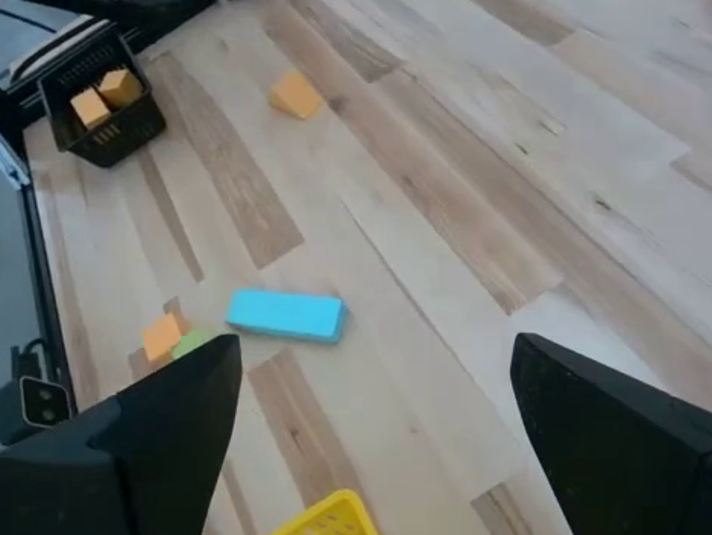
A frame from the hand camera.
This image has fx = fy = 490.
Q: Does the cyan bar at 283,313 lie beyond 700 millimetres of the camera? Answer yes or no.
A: No.
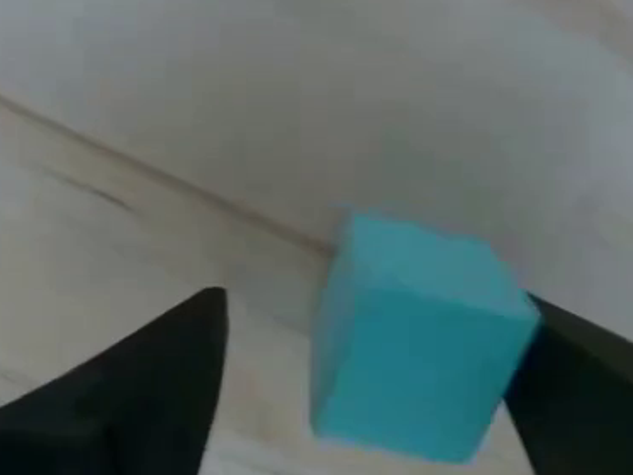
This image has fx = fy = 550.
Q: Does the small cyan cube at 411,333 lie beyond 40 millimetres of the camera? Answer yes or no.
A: Yes.
